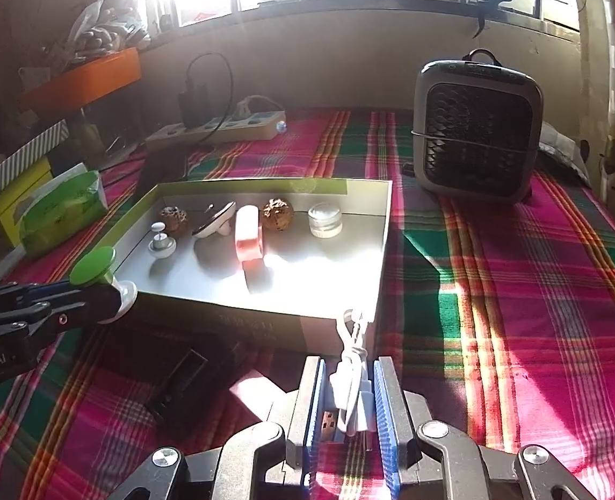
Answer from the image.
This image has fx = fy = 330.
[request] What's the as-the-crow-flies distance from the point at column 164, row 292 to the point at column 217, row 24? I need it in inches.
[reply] 22.0
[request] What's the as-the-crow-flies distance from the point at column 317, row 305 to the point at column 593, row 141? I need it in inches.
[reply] 19.3
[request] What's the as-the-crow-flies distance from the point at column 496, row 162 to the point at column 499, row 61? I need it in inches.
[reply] 14.3
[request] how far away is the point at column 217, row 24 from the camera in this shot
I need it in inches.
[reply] 20.7
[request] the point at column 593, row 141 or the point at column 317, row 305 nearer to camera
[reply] point at column 317, row 305
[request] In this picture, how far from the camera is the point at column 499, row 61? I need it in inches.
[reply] 17.4
